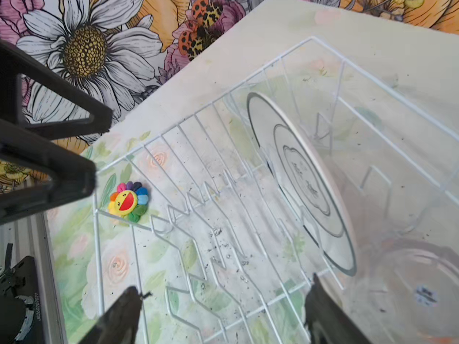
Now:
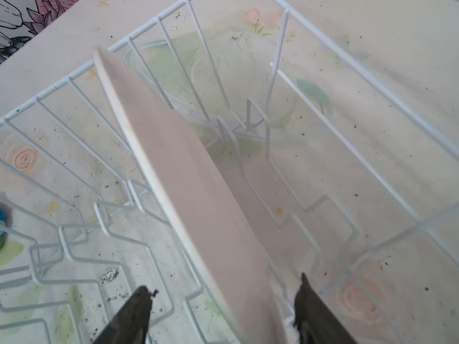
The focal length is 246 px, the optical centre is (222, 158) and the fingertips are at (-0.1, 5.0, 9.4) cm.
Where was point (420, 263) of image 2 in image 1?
[458, 237]
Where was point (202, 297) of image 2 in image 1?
[281, 249]
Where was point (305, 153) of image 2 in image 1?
[361, 157]
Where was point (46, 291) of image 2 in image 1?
[175, 238]
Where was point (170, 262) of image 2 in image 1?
[257, 226]
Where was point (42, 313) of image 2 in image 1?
[172, 252]
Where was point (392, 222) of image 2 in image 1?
[427, 199]
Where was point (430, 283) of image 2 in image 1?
out of view
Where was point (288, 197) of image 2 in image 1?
[347, 185]
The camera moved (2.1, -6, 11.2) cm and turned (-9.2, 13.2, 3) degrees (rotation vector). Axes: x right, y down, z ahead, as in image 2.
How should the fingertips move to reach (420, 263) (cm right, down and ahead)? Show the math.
Same point in image 1: (458, 237)
Lens distortion: small
Without the rotation = (458, 237) rotated by (9.2, -13.2, -3) degrees = (365, 177)
Disparity in y = 177 - 263 = -86 px
Pixels from centre = 177 - 158 = 19 px
Depth = (focal length · move down - pixels from centre · move ahead) / disparity = (246 · (-6) - 19 · 11.2) / (-86) = (-1476 - 212.8) / (-86) = -1688.8 / (-86) = 19.6 cm
Right of the camera ≈ 15.9 cm
Down from the camera ≈ 7.9 cm
Offset = (right, down, depth) - fingertips = (15.9, 7.9, 19.6) - (-0.1, 5.0, 9.4) = (16.0, 2.9, 10.2) cm
Is that point where the fingertips would close? no
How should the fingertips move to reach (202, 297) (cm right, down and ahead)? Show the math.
Same point in image 1: (281, 249)
Lens distortion: small
Without the rotation = (281, 249) rotated by (9.2, -13.2, -3) degrees = (225, 203)
Disparity in y = 203 - 297 = -94 px
Pixels from centre = 203 - 158 = 45 px
Depth = (focal length · move down - pixels from centre · move ahead) / disparity = (246 · (-6) - 45 · 11.2) / (-94) = (-1476 - 504) / (-94) = -1980 / (-94) = 21.1 cm
Right of the camera ≈ -1.7 cm
Down from the camera ≈ 11.1 cm
Offset = (right, down, depth) - fingertips = (-1.7, 11.1, 21.1) - (-0.1, 5.0, 9.4) = (-1.6, 6.1, 11.7) cm
Is that point where the fingertips would close? no
